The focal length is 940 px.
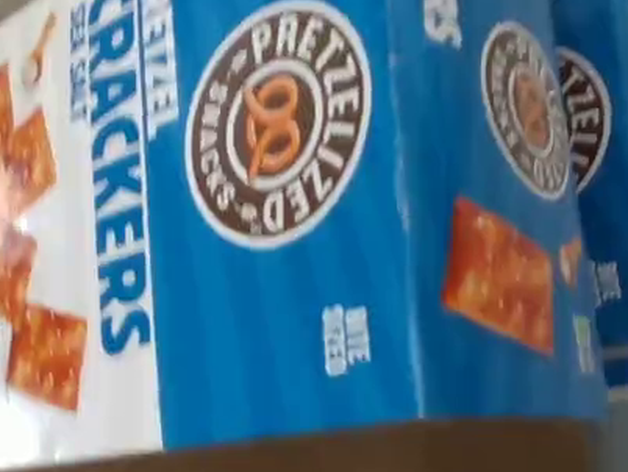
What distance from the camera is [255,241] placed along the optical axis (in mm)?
213

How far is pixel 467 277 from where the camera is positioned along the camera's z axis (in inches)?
7.37

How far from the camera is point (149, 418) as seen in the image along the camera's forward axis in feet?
0.756

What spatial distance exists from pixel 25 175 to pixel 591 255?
0.170m

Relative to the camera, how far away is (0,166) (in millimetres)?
293

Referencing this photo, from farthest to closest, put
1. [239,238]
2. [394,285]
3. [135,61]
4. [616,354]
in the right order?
[616,354], [135,61], [239,238], [394,285]

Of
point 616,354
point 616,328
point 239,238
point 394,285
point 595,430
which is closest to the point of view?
point 394,285

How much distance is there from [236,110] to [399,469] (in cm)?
32.3

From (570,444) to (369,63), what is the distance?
1.655ft

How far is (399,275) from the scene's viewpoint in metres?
0.183

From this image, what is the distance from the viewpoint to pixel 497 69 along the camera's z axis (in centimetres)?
21.4

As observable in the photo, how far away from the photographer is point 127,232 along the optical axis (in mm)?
245

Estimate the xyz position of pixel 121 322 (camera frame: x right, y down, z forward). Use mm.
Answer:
(-50, 22, 242)

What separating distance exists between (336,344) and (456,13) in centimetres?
7.7

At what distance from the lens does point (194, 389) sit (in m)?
0.220

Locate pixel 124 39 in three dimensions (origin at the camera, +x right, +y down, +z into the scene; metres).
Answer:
(-0.051, -0.053, 0.258)

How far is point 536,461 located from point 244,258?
17.50 inches

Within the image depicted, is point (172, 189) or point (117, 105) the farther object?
point (117, 105)

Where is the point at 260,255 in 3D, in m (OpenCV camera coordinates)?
(-0.012, 0.004, 0.211)

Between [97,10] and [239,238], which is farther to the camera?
[97,10]

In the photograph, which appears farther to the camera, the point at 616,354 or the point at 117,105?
the point at 616,354

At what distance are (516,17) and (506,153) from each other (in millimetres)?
40

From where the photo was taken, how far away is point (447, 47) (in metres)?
0.203
